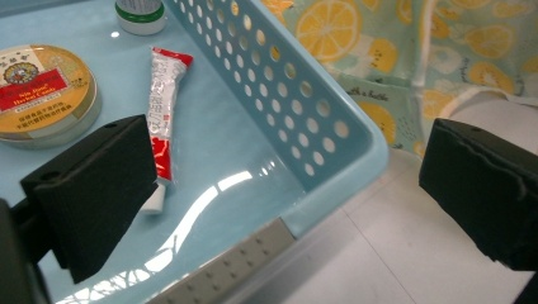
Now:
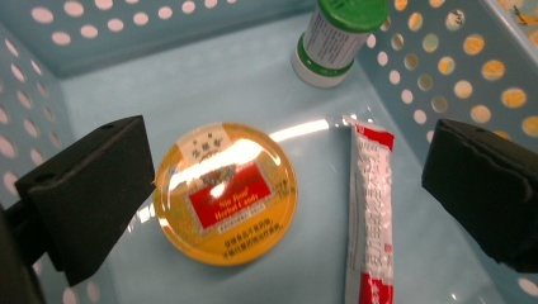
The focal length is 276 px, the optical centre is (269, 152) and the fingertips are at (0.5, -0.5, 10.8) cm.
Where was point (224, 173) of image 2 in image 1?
[27, 76]
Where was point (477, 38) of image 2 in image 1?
out of view
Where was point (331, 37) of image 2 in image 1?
out of view
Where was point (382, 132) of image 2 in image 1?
[181, 54]
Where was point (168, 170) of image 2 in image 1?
out of view
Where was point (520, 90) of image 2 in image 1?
out of view
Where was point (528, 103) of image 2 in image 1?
out of view
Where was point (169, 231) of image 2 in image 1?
out of view
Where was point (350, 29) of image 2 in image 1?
out of view
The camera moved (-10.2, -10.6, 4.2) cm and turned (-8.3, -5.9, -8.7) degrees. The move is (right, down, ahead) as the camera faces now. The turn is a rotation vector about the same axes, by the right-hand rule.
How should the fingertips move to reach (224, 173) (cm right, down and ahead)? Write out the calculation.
Match in image 1: (27, 76)
Lens distortion: small
Corrected for the turn = (27, 76) rotated by (8.3, 5.9, 8.7) degrees = (77, 5)
Disparity in y = 5 − 173 = -168 px
Pixels from centre = 5 − 152 = -147 px
Depth = (focal length × move down − pixels from centre × move ahead) ÷ disparity = (276 × (-10.6) − (-147) × 4.2) ÷ (-168) = (-2925.6 − (-617.4)) ÷ (-168) = -2308.2 ÷ (-168) = 13.7 cm
Right of the camera = (x − centre x) × depth ÷ focal length = (224 − 269) × 13.7 ÷ 276 = -2.2 cm
Down from the camera = (y − centre y) × depth ÷ focal length = (173 − 152) × 13.7 ÷ 276 = 1.0 cm
From the fingertips = (right, down, depth) − fingertips = (-2.2, 1.0, 13.7) − (0.5, -0.5, 10.8) = (-2.7, 1.5, 2.9) cm
If I closed now, would that point be between the fingertips? no
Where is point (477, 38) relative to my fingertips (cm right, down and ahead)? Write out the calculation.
Match in image 1: out of view, so can't triangulate
Depth by eye ≈ 12.5 cm
Right of the camera ≈ 9.6 cm
Down from the camera ≈ -5.2 cm
From the fingertips = (right, down, depth) − fingertips = (9.6, -5.2, 12.5) − (0.5, -0.5, 10.8) = (9.1, -4.7, 1.7) cm
If I closed now, would that point be between the fingertips? no
